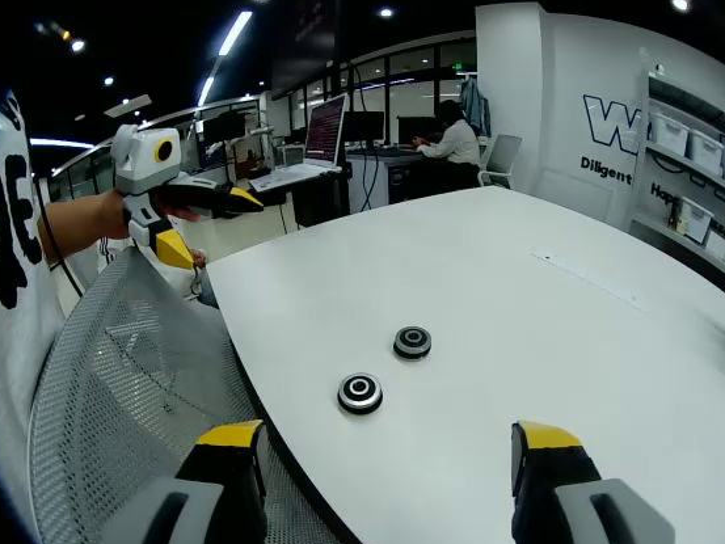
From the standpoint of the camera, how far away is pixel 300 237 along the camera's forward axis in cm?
63.6

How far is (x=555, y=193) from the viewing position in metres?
1.089

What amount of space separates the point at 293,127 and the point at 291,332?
5.732m

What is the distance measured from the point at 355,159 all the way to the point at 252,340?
2.219 m

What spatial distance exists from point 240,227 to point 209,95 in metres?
3.188

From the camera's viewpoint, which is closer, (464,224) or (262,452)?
(262,452)

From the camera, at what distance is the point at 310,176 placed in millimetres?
777

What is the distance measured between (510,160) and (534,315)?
2239mm

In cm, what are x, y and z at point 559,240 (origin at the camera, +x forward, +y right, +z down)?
(59.2, 50.8, -9.4)

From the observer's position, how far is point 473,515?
0.459ft

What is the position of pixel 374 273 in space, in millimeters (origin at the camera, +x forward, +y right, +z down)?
(474, 20, 2)

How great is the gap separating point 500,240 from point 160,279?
2.120 feet

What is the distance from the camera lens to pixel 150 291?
24.1cm

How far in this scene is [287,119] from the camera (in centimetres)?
485.7

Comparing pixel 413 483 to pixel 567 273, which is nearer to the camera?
pixel 413 483

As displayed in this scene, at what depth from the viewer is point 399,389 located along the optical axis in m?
0.265

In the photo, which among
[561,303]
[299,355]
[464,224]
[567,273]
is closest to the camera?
[299,355]

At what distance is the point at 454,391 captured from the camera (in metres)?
0.256

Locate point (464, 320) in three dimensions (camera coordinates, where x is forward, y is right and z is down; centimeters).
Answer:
(35.4, 13.8, 6.4)

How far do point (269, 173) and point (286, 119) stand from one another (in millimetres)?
4901

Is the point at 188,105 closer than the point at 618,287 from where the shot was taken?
No

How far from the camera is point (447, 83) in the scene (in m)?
3.004

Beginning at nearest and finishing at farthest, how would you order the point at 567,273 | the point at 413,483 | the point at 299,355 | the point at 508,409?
the point at 413,483 → the point at 508,409 → the point at 299,355 → the point at 567,273
